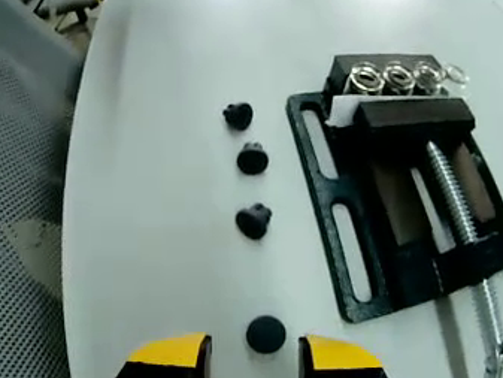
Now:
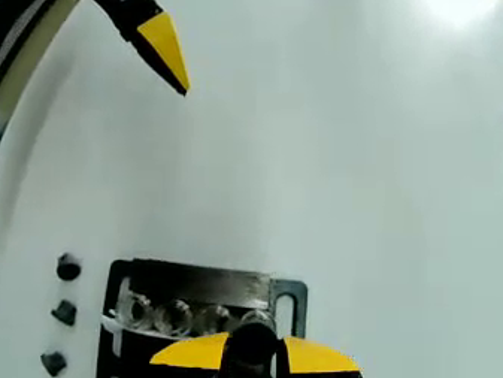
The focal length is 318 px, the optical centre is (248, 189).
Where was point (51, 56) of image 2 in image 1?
[114, 2]
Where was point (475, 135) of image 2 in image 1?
[478, 10]
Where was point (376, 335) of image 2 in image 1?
[499, 121]
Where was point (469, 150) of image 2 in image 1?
[480, 18]
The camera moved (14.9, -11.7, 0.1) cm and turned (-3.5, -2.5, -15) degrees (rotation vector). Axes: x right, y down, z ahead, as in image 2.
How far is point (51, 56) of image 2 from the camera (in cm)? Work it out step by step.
In image 1: (114, 2)
Lens distortion: too large to triangulate
Estimated depth: about 29.6 cm
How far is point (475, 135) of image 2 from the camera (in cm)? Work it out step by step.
In image 1: (478, 10)
Lens distortion: too large to triangulate
Estimated depth: about 27.8 cm
